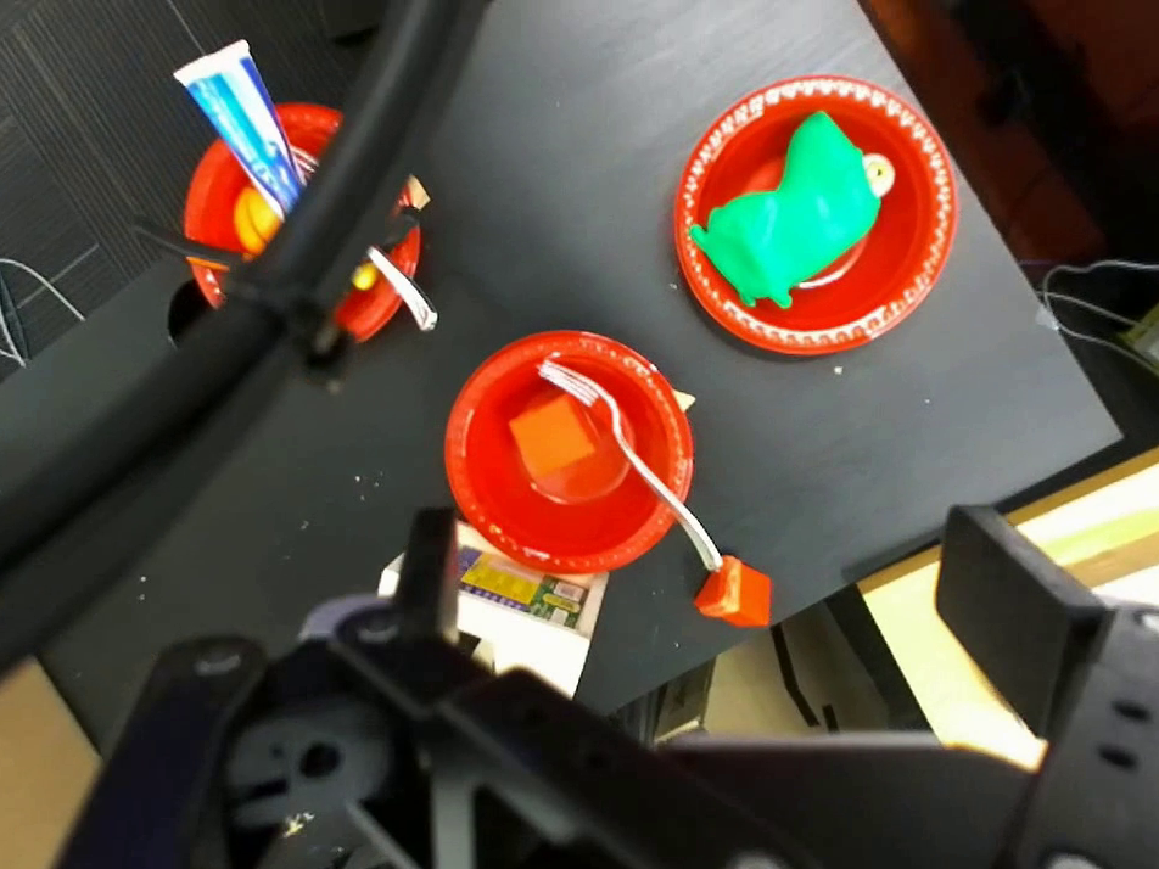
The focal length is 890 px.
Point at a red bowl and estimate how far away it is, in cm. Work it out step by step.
Pixel: (838, 314)
Edge pixels: (736, 333), (894, 96)
Apparent size = √((894 - 736)² + (333 - 96)²) = 285 px
Actual size ≈ 18.3 cm
Depth = focal length × actual size / apparent size = 890 × 18.3 / 285 = 57.1 cm
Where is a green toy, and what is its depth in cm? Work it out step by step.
Pixel: (789, 229)
Edge pixels: (728, 281), (863, 155)
Apparent size = √((863 - 728)² + (281 - 155)²) = 185 px
Actual size ≈ 11.8 cm
Depth = focal length × actual size / apparent size = 890 × 11.8 / 185 = 56.8 cm
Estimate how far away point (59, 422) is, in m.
0.739
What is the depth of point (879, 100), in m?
0.586
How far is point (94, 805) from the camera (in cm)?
8.6
